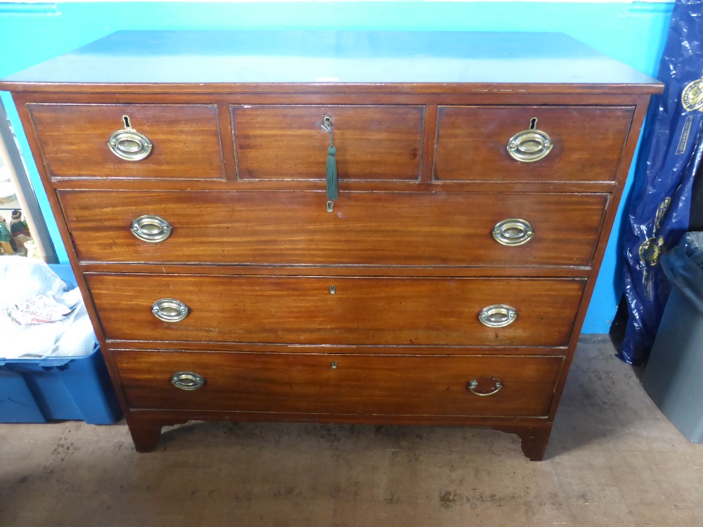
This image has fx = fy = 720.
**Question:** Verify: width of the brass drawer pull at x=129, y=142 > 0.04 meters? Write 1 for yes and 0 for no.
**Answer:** 1

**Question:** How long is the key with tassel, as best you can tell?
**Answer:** 0.17 meters.

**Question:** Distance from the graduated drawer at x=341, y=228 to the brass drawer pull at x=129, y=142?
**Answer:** 0.42 meters.

